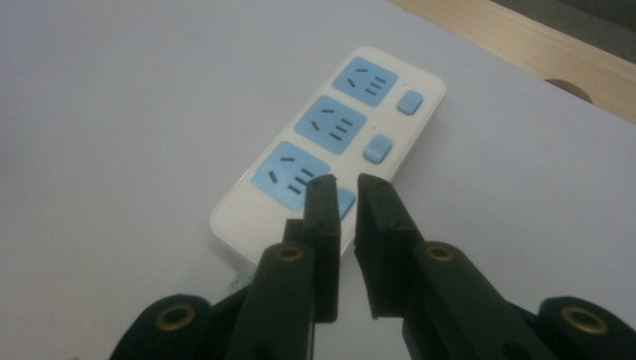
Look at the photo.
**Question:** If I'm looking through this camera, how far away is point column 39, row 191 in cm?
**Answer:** 21.4

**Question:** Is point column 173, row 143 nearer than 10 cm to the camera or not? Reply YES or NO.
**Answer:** NO

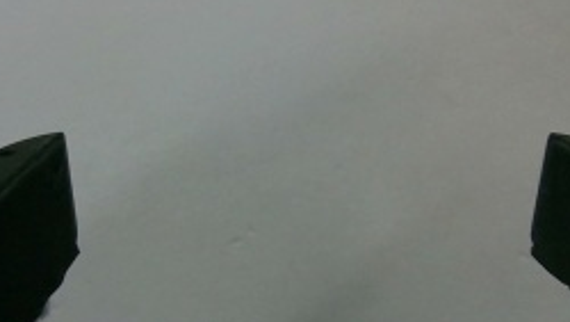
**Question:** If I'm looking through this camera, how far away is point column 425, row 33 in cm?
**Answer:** 20.2

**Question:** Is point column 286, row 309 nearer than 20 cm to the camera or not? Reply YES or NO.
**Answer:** YES

